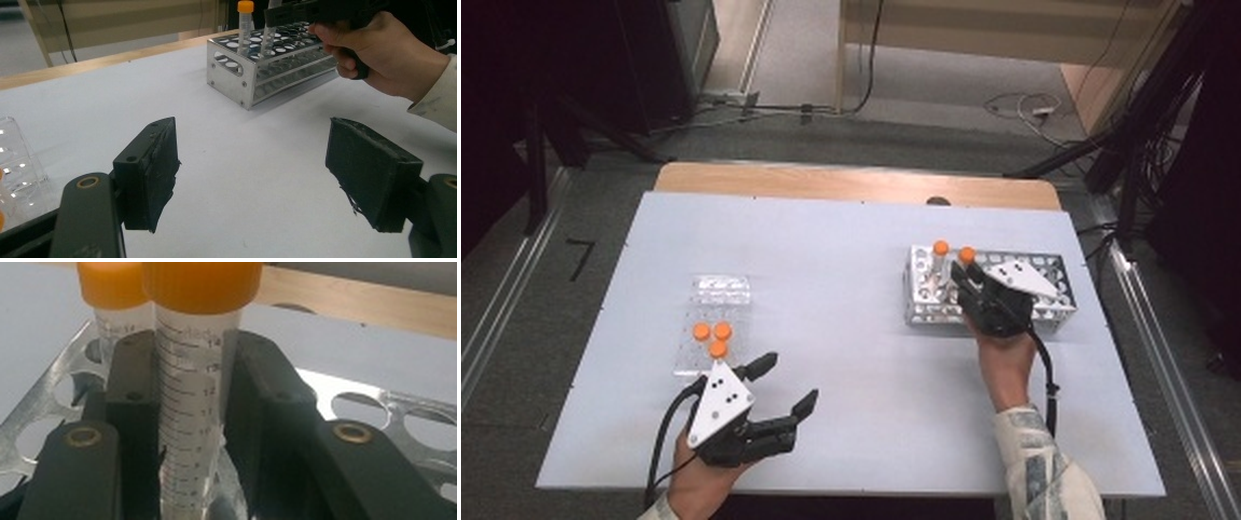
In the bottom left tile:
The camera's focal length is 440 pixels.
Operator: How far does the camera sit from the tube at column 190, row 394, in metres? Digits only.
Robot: 0.084
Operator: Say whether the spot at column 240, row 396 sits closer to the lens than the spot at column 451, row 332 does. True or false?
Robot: true
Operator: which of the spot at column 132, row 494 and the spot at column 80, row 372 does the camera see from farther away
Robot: spot at column 80, row 372
